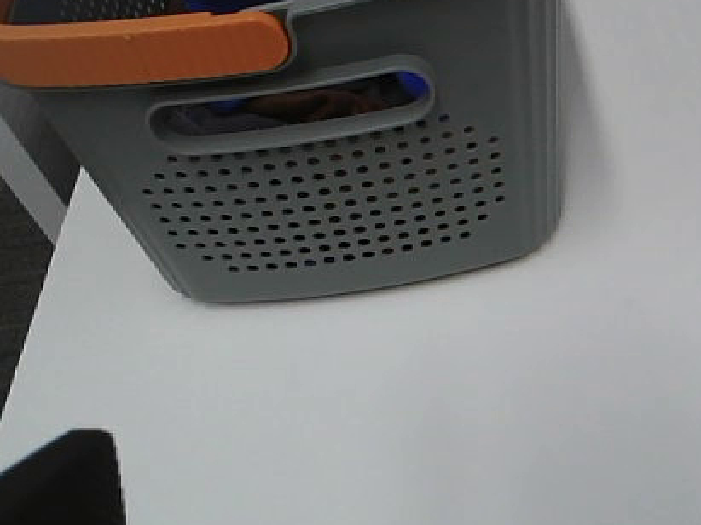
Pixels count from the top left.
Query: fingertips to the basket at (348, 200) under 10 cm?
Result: no
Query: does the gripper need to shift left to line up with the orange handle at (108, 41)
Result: yes
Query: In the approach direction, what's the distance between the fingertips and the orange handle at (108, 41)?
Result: about 0.227 m
